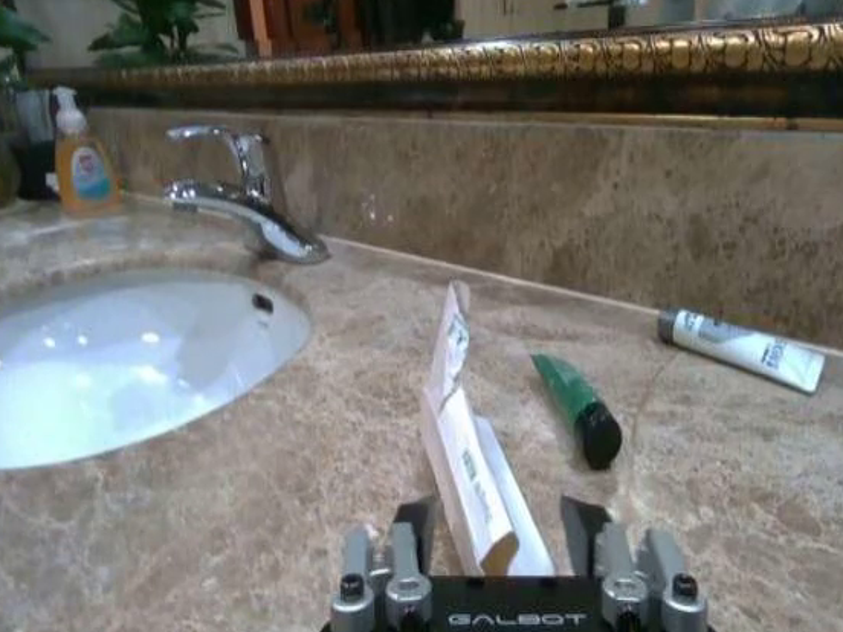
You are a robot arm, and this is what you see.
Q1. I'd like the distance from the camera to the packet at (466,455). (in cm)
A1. 22.7

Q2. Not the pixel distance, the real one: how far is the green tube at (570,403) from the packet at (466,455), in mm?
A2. 98

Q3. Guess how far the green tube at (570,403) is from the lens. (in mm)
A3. 303

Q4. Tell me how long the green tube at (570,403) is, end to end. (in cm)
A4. 7.6

